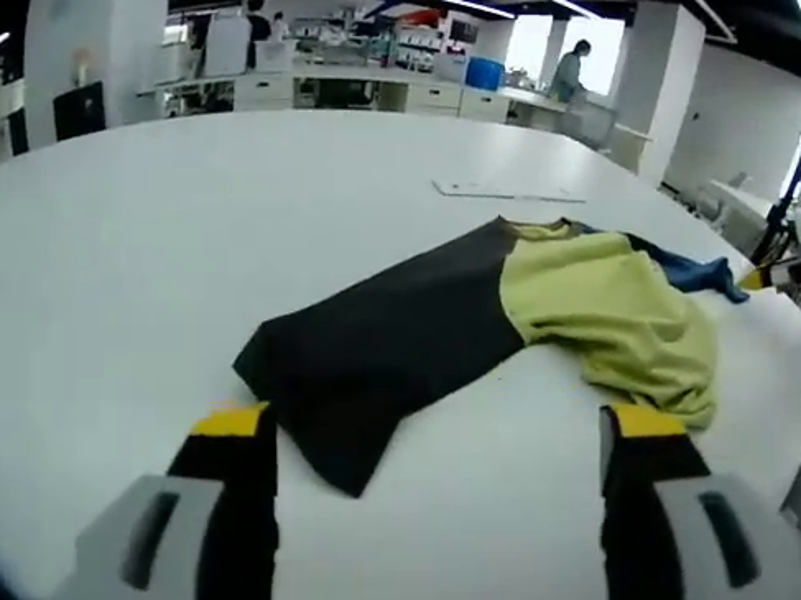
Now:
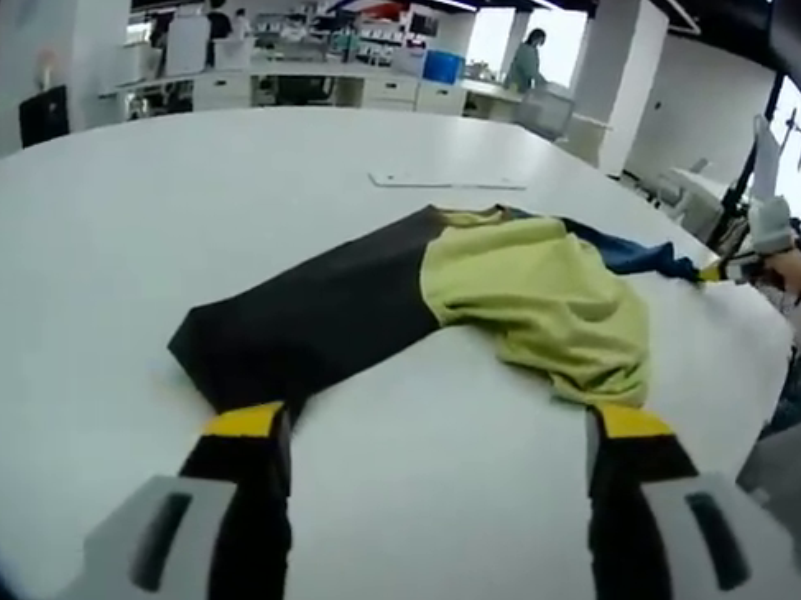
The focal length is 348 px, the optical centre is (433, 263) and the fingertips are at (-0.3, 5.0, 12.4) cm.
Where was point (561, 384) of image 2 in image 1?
[644, 405]
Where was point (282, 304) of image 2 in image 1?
[360, 318]
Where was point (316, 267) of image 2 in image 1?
[395, 278]
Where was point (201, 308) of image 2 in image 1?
[271, 321]
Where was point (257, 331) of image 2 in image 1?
[333, 346]
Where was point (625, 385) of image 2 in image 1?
[698, 405]
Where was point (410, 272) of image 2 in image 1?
[491, 287]
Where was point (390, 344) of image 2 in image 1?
[477, 363]
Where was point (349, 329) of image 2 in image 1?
[436, 347]
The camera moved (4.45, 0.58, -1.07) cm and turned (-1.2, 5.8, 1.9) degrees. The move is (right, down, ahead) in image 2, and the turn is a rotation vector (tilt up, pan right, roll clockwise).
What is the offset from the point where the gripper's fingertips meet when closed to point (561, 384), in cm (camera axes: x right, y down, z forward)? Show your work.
Same point in image 1: (644, 405)
Lens distortion: too large to triangulate
Estimated depth ≈ 24.9 cm
Right of the camera ≈ 10.1 cm
Down from the camera ≈ 9.5 cm
Offset = (right, down, depth) − fingertips = (10.1, 9.5, 24.9) − (-0.3, 5.0, 12.4) = (10.4, 4.5, 12.5) cm
If I closed now, would that point be between the fingertips? no
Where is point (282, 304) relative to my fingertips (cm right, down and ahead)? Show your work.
Same point in image 1: (360, 318)
Lens distortion: too large to triangulate
Estimated depth ≈ 27.2 cm
Right of the camera ≈ -12.8 cm
Down from the camera ≈ 3.5 cm
Offset = (right, down, depth) − fingertips = (-12.8, 3.5, 27.2) − (-0.3, 5.0, 12.4) = (-12.5, -1.5, 14.8) cm
If I closed now, would that point be between the fingertips? no
